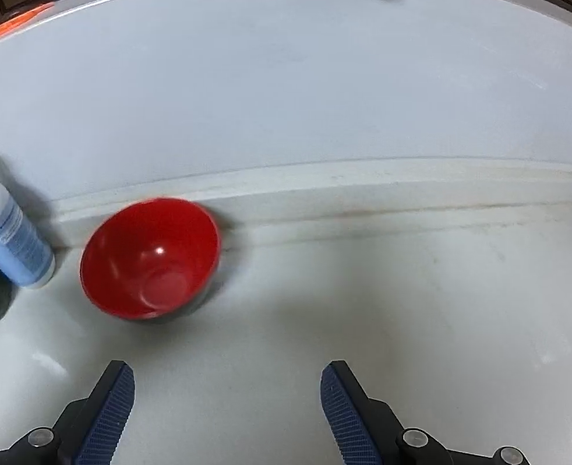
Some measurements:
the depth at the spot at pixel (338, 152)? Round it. 0.33 m
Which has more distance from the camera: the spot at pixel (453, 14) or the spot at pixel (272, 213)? the spot at pixel (272, 213)
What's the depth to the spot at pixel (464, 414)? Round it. 0.24 m
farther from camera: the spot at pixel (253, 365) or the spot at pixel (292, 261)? the spot at pixel (292, 261)
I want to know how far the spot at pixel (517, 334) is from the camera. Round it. 0.28 m
